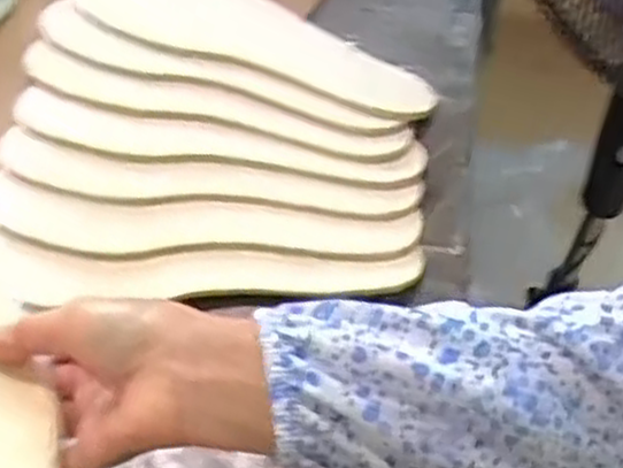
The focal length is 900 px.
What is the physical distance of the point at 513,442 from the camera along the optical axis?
344 millimetres

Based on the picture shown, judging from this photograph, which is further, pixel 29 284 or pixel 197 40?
pixel 197 40

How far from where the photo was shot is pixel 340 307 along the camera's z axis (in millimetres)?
371

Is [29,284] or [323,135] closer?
[29,284]

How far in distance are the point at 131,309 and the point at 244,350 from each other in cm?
5.1

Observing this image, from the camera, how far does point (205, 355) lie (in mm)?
353

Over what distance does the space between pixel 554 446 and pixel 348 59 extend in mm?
413

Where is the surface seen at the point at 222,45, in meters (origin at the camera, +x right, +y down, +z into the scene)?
(-0.065, -0.136, 0.659)

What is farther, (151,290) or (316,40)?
(316,40)

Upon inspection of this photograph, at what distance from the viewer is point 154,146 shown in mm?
600

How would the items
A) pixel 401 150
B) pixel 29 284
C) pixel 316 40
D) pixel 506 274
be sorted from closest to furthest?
pixel 29 284
pixel 401 150
pixel 316 40
pixel 506 274

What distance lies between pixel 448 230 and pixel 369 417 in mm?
282

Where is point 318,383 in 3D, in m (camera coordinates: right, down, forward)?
(0.003, 0.058, 0.344)

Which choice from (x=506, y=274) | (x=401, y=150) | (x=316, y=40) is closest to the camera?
(x=401, y=150)

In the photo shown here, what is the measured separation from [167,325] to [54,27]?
0.379 meters

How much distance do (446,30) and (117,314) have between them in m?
0.439

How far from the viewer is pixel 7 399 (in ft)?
1.243

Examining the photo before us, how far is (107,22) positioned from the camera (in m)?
0.670

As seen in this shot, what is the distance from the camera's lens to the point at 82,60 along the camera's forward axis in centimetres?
64.7

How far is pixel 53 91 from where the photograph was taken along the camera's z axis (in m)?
0.625

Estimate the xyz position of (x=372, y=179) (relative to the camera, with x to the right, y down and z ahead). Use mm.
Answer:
(41, -36, 606)

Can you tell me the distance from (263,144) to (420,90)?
13.0 centimetres

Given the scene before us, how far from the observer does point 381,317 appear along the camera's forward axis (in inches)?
14.29
